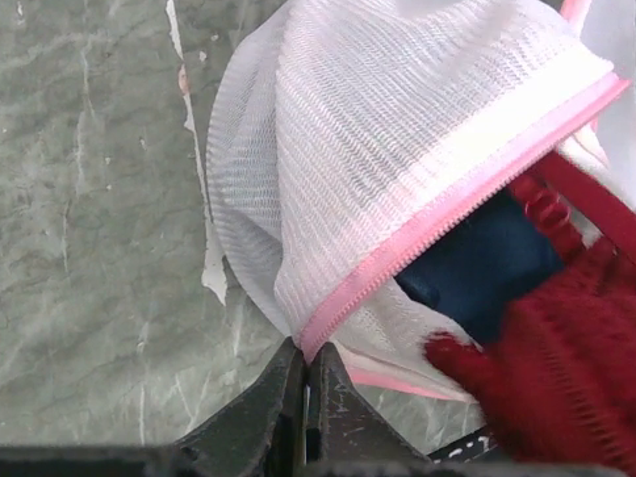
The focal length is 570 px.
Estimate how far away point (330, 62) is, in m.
0.12
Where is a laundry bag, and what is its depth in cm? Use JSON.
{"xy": [409, 83], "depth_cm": 11.7}
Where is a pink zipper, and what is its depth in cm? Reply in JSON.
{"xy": [443, 213], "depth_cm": 10.8}
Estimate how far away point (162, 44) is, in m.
0.20
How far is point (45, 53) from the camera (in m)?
0.18
